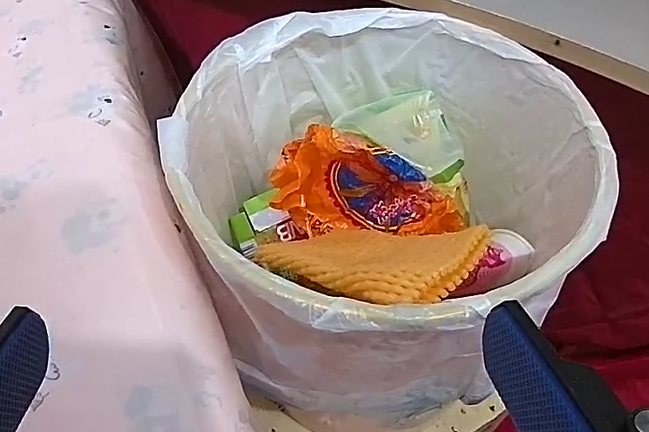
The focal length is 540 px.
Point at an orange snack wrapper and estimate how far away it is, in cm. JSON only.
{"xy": [333, 179], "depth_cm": 33.9}
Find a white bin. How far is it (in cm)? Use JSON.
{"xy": [361, 368], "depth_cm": 24.9}
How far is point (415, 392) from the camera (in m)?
0.275
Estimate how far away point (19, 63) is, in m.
0.400
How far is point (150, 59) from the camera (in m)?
0.628
